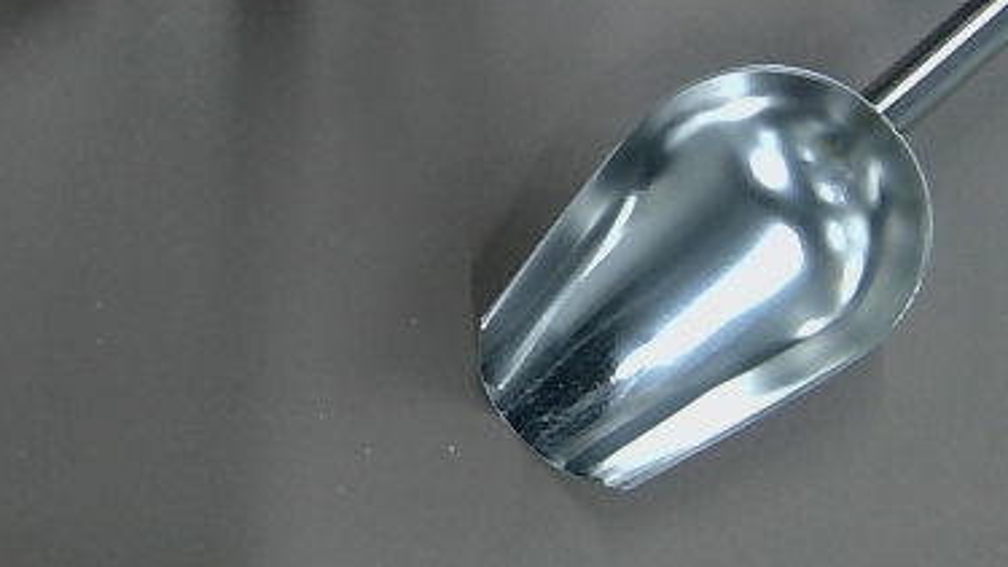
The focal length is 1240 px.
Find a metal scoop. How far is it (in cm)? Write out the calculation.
Position in the image: (743, 251)
Edges: (749, 69), (899, 318)
Size in pixels = √((899 − 749)² + (318 − 69)²) = 291 px
Actual size ≈ 8.9 cm
Depth = focal length × actual size / size in pixels = 1240 × 8.9 / 291 = 37.9 cm
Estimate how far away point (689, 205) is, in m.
0.394
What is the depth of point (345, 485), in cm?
40.7
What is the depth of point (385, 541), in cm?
40.4
